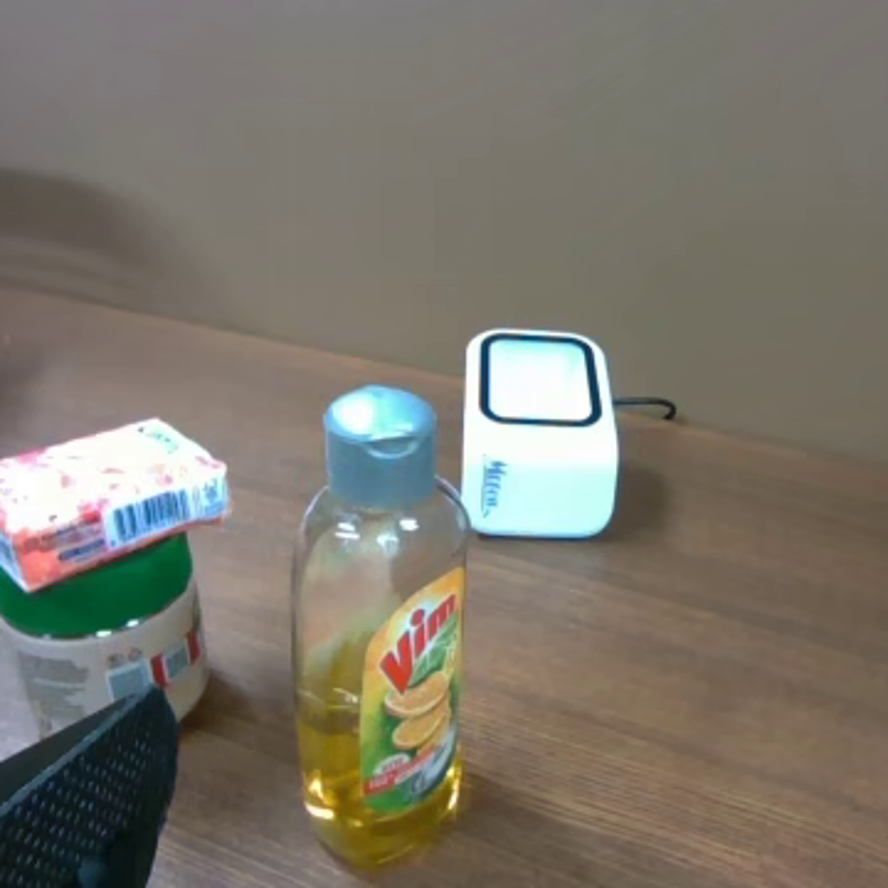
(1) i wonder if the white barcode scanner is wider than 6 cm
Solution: yes
